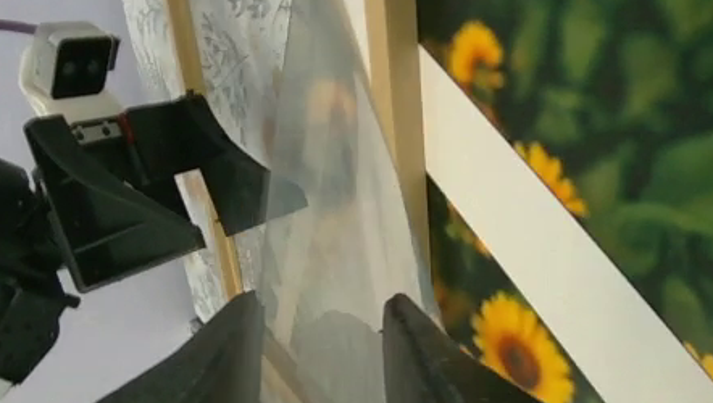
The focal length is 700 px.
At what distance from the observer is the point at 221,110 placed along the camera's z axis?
55.9cm

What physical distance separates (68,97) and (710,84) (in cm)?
35.8

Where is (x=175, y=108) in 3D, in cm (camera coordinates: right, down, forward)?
(-12.2, -6.2, 46.3)

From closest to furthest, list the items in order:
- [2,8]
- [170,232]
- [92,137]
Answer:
1. [170,232]
2. [92,137]
3. [2,8]

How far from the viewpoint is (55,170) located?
0.372 meters

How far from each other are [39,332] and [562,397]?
36.3 cm

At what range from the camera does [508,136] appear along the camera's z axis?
0.258m

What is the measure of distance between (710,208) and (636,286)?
0.137ft

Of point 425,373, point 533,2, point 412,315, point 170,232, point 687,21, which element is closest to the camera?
point 425,373

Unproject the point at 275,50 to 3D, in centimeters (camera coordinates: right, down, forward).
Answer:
(-5.0, -9.1, 42.5)

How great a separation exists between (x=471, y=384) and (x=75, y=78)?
38.7 cm

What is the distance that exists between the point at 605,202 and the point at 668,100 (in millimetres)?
42

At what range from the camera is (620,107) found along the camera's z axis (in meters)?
0.210

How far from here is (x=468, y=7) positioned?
0.844 feet

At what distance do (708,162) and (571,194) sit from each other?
5.4cm

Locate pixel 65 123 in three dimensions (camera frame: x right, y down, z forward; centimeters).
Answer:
(-16.2, -4.3, 38.0)

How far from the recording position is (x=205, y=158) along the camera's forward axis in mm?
456

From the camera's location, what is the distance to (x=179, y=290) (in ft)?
3.169

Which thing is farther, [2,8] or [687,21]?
[2,8]

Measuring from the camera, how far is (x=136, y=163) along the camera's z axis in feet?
1.437

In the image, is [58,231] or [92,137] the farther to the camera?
[92,137]

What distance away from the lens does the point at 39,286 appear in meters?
0.469

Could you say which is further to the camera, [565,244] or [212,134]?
[212,134]
